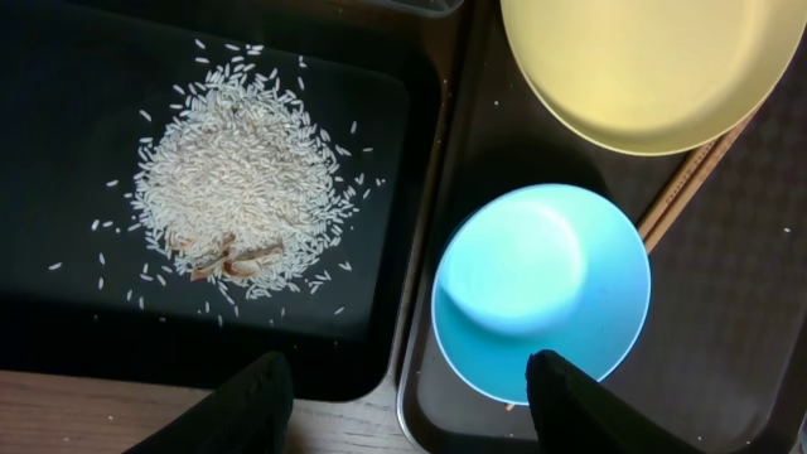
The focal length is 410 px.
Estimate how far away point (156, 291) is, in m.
0.232
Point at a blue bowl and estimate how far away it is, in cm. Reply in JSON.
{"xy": [542, 288], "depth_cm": 26.1}
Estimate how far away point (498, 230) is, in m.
0.250
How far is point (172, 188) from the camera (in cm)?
22.2
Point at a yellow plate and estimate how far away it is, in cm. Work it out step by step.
Pixel: (651, 71)
Edges: (526, 77), (779, 77)
Span in the image = 779 - 526 = 253 px
Real span ≈ 15.3 cm
Depth = focal length × real span / span in the image = 410 × 15.3 / 253 = 24.8 cm
